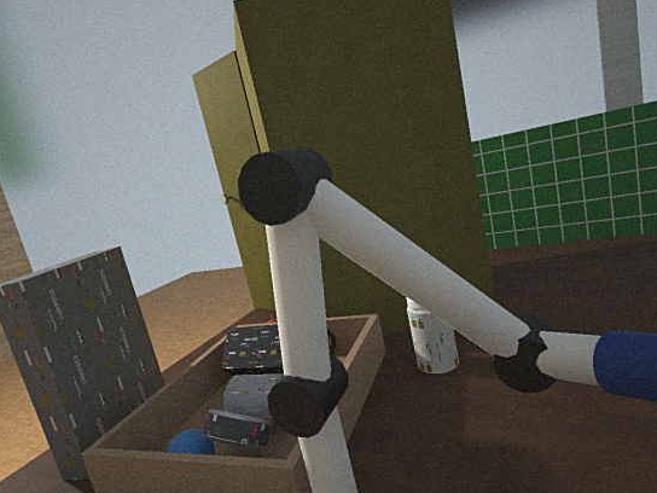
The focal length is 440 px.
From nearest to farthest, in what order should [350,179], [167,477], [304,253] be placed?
[304,253] → [167,477] → [350,179]

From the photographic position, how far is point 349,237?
337mm

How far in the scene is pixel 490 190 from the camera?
4.204ft

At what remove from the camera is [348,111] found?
31.42 inches

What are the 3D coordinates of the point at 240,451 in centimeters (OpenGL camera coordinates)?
(-12.1, -28.2, -59.1)

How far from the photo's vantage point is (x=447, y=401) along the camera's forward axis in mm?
613

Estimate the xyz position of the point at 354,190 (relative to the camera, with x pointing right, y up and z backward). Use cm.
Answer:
(4.8, 10.4, -82.1)

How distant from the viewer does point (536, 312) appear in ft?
2.74

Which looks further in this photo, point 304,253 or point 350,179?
point 350,179

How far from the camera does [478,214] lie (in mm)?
875

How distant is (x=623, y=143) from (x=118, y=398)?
4.118ft

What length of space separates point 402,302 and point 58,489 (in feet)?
2.11

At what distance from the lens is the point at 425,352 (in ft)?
2.23

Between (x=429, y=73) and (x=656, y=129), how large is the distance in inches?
25.98

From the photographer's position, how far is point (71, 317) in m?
0.62

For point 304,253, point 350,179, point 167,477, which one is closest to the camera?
point 304,253

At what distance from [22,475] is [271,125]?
69.3 cm

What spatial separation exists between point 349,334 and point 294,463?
385mm

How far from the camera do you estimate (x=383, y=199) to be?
0.83m

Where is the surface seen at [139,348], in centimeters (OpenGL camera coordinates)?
(-32.8, -17.7, -74.0)

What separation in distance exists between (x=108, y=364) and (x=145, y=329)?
0.348 feet
